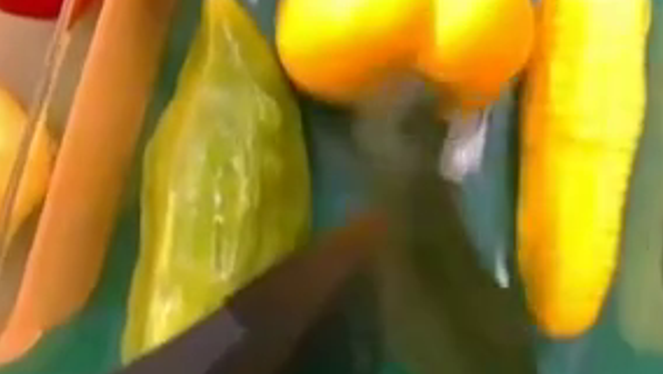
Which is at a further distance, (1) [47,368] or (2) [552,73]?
(1) [47,368]

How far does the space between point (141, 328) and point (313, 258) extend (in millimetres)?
129

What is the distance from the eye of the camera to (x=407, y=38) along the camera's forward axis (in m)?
0.18

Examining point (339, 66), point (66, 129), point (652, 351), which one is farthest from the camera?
point (652, 351)

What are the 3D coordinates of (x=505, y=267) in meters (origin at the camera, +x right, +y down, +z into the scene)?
(0.058, 0.027, 0.247)

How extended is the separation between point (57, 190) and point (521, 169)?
0.438 feet

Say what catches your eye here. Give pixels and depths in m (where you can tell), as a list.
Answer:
- corn cob [580, 134]: 0.221 m
- cucumber [444, 295]
- paler green vegetable [222, 178]: 0.212 m

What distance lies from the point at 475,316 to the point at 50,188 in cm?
12.4

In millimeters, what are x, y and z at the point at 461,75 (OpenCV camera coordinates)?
(34, -29, 192)

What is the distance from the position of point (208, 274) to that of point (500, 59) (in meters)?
0.09

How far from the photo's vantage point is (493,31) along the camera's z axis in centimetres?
19.0

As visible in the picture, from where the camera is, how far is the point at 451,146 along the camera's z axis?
9.93 inches

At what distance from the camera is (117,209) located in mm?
261

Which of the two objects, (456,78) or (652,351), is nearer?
(456,78)

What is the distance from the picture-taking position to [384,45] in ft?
0.61

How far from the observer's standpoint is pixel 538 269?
0.23 m

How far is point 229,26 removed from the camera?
230 mm

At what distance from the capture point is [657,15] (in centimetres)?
25.9
